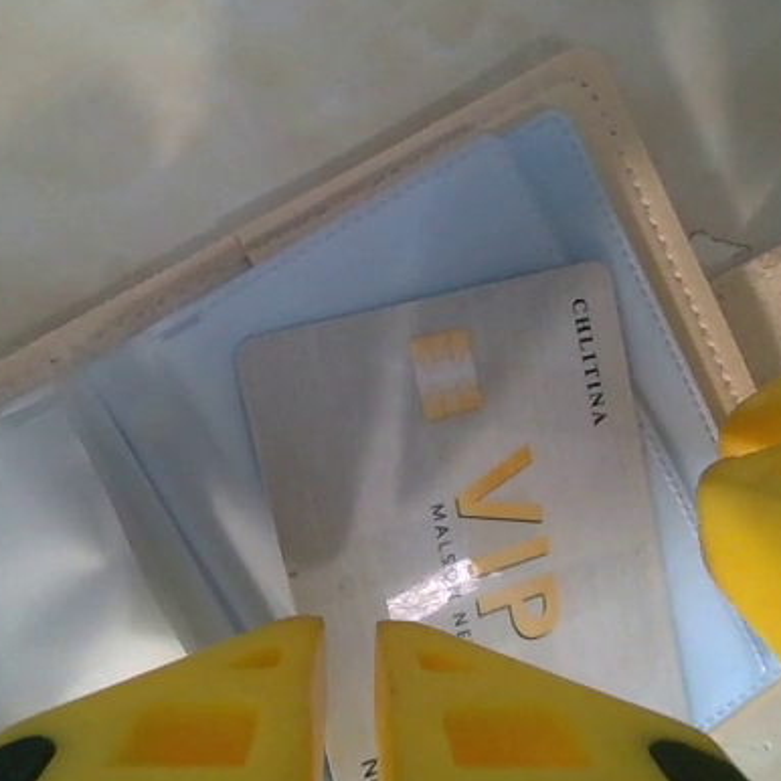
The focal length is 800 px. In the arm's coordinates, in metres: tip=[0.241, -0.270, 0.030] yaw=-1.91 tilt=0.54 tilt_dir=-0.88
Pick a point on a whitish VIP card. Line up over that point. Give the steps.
Whitish VIP card: pixel (450, 444)
Going straight down, the gripper lands at: (325, 630)
Gap right in the image ~ 0.016 m
Gap up in the image ~ 0.024 m
Image right, in the arm's axes = (cos(yaw), sin(yaw)) = (cos(-1.91), sin(-1.91)) = (-0.333, -0.943)
Image up, in the arm's axes = (-sin(yaw), cos(yaw)) = (0.943, -0.333)
Move = gap right * image right + gap up * image up = 0.016 * (-0.333, -0.943) + 0.024 * (0.943, -0.333) = (0.017, -0.023) m
New position = tip + move = (0.241, -0.270) + (0.017, -0.023) = (0.258, -0.293) m
Length of the move = sqrt(0.017**2 + (-0.023)**2) = 0.029 m
Lined up to begin with (within 0.02 m)? 0.029 >= 0.02, so no
